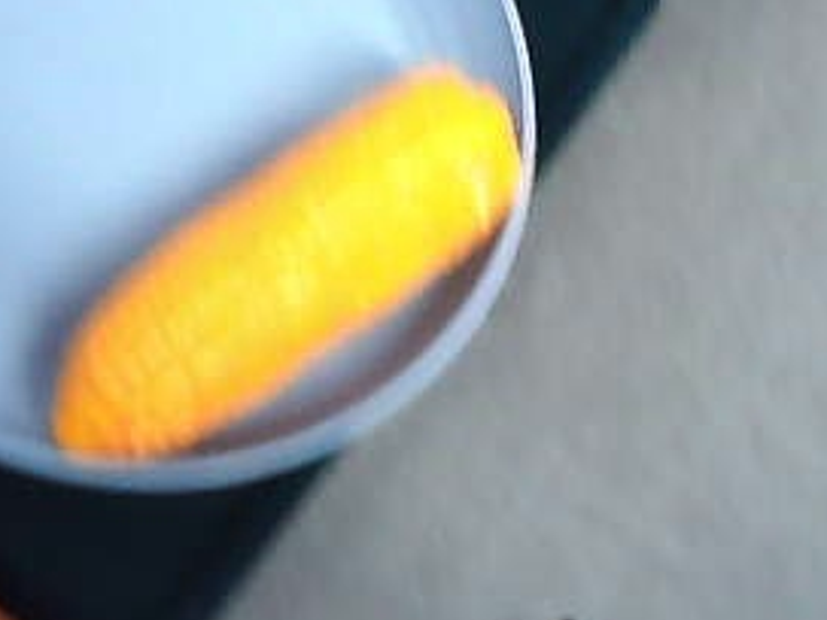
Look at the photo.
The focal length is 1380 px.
What's the end-to-end length of the corn? Give it in centimetres.
=> around 14.3 centimetres
Judging by the image, how wide do you think the corn is? Give it in centimetres.
=> around 4.9 centimetres
Tell me the distance from the camera to the corn. Give it in centimetres.
=> around 34.2 centimetres
